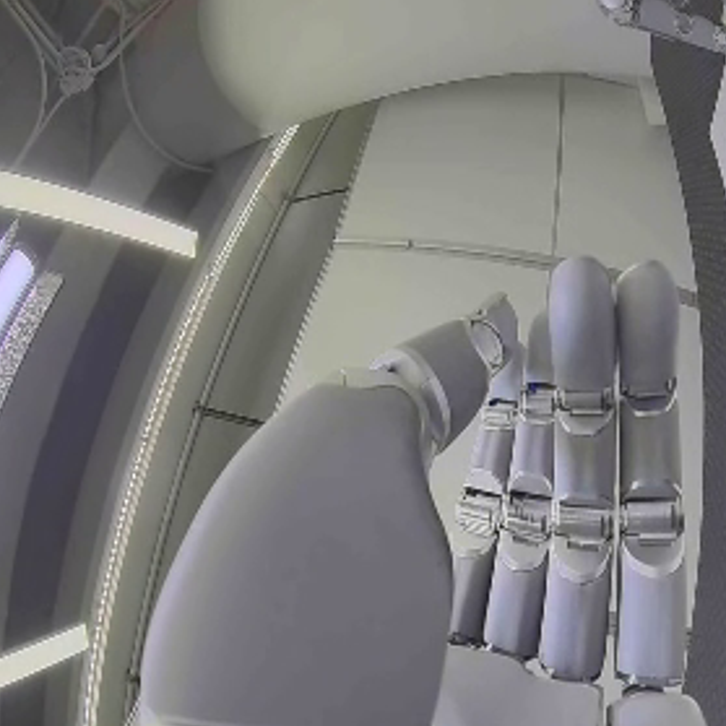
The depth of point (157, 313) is 1630 mm.
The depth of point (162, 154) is 1754 mm.
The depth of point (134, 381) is 1518 mm.
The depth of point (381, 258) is 1292 mm.
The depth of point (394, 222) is 1319 mm.
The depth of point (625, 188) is 992 mm.
